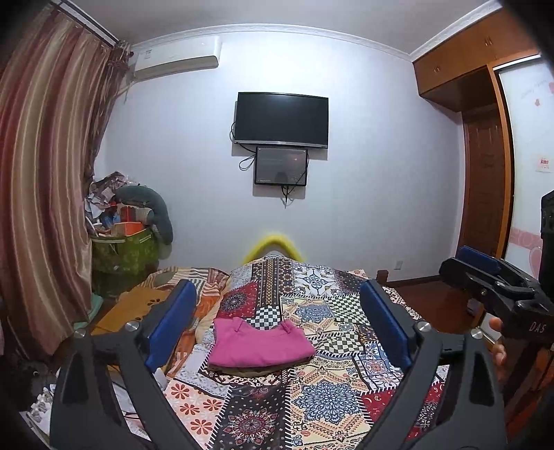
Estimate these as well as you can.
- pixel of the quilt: <311, 398>
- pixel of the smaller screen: <280, 165>
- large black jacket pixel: No large black jacket in this image.
